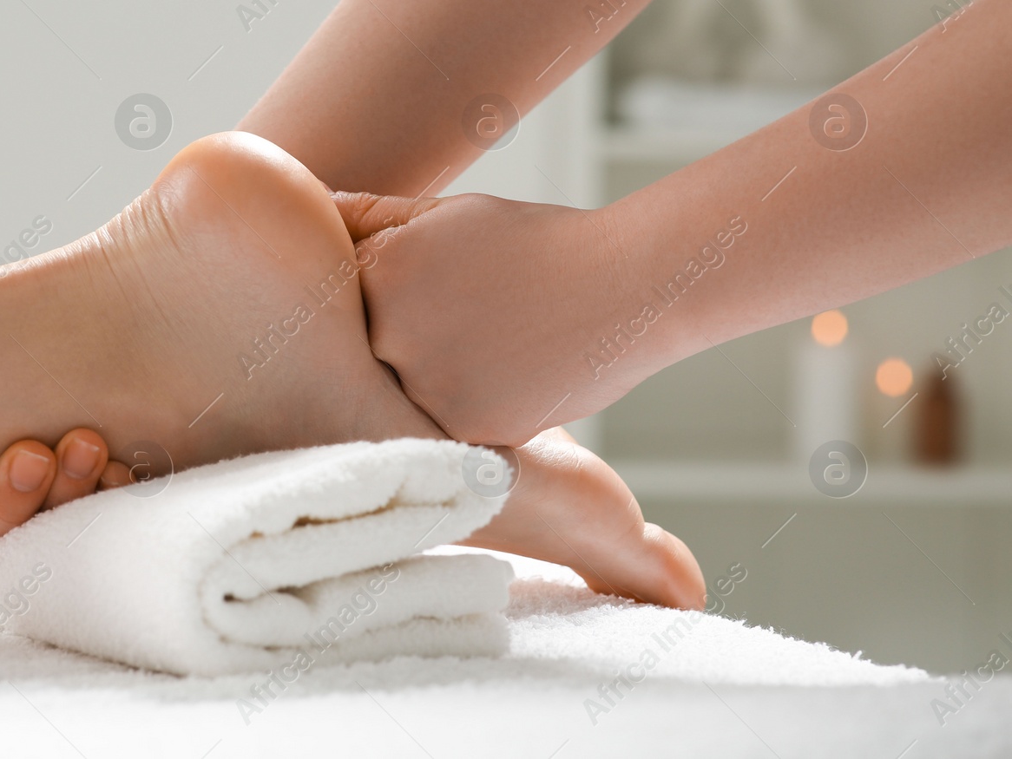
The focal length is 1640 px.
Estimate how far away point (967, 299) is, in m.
1.597
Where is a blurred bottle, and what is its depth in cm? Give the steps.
Position in the image: (937, 421)
Opposite edges: (937, 369), (937, 465)
Span in pixels = 465 - 369 = 96 px
Actual span ≈ 8.8 cm
Depth = focal length · actual span / span in pixels = 1640 · 8.8 / 96 = 150.3 cm
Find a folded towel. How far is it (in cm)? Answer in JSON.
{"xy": [247, 566], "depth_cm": 50.9}
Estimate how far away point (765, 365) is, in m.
1.588
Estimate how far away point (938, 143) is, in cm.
54.3
